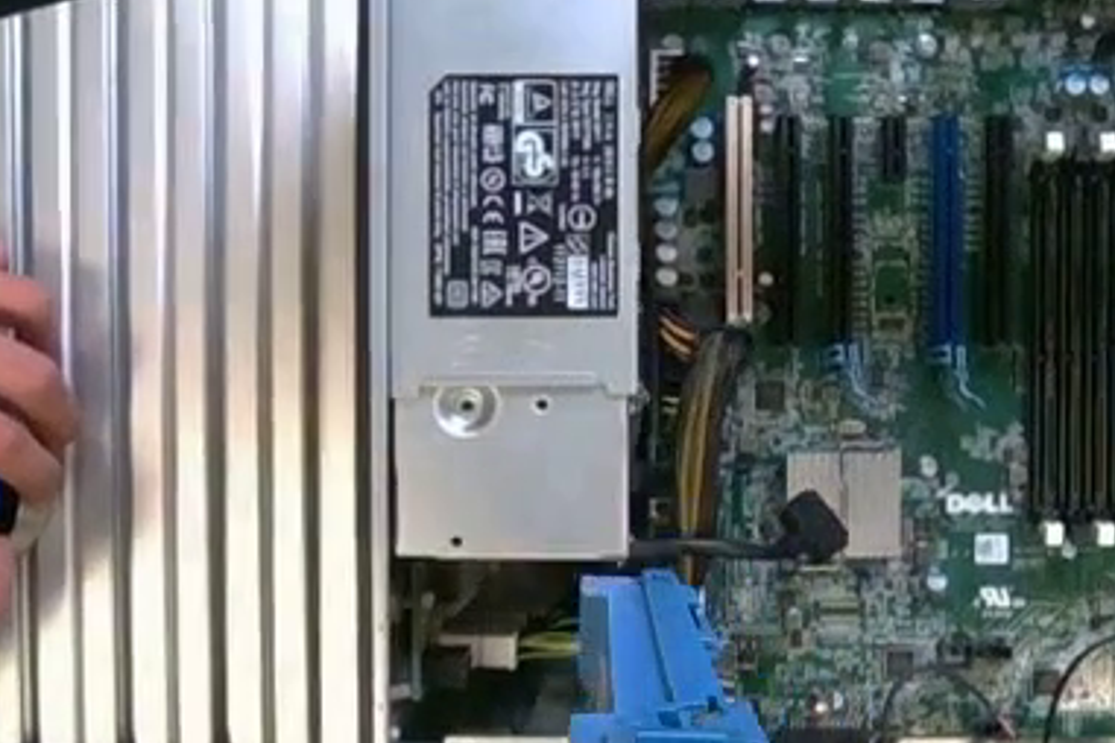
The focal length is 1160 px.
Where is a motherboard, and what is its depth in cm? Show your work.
Position in the image: (1084, 273)
Opposite edges: (1050, 0), (1060, 666)
Size in the image = √((1060 − 1050)² + (666 − 0)²) = 666 px
Real size ≈ 26.5 cm
Depth = focal length × real size / size in the image = 1160 × 26.5 / 666 = 46.2 cm
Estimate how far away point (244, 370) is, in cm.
47.9
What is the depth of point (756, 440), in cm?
45.8
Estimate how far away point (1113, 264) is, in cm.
45.0
